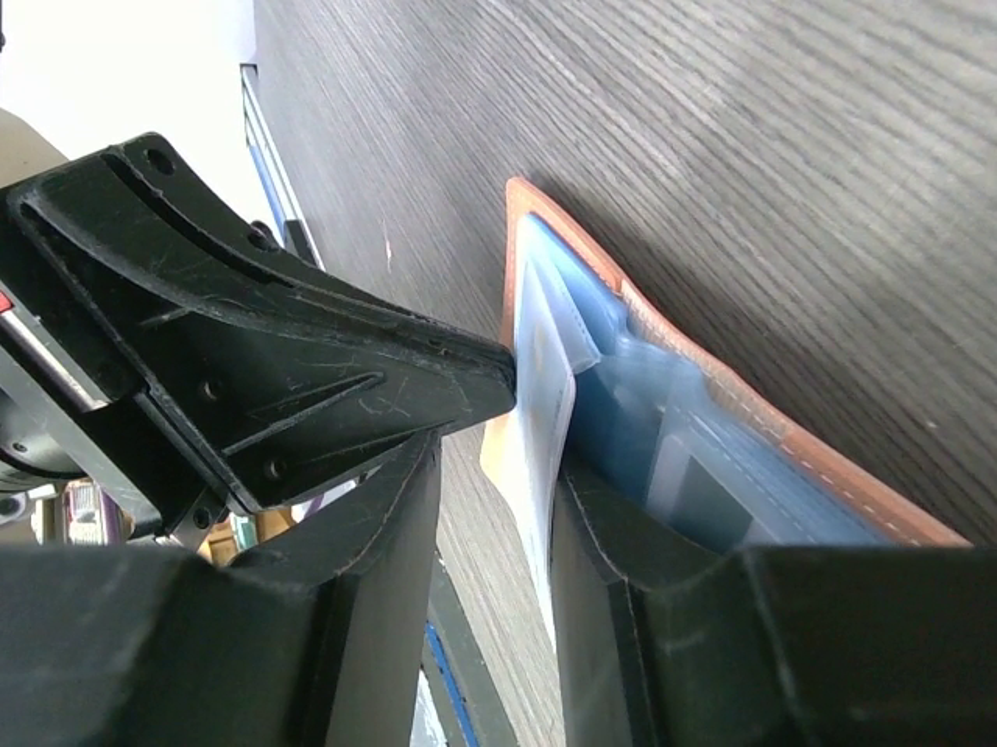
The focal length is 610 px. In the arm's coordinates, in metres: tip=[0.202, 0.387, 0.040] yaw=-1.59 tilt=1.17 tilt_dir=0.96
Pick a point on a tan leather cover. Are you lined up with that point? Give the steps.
Tan leather cover: at (888, 509)
Where the gripper would land if it went straight down: (576, 427)
Offset right in the image ≈ 0.081 m
Offset up in the image ≈ 0.021 m, after correcting for the viewing angle (in raw pixels, the point is below the landing spot)
Image right, in the arm's axes = (cos(yaw), sin(yaw)) = (cos(-1.59), sin(-1.59)) = (-0.019, -1.000)
Image up, in the arm's axes = (-sin(yaw), cos(yaw)) = (1.000, -0.019)
Move = offset right * image right + offset up * image up = 0.081 * (-0.019, -1.000) + 0.021 * (1.000, -0.019) = (0.019, -0.081) m
New position = tip + move = (0.202, 0.387) + (0.019, -0.081) = (0.221, 0.306) m
Distance to move = sqrt(0.019^2 + (-0.081)^2) = 0.083 m
Lined up (within 0.02 m)? 0.083 >= 0.02, so no
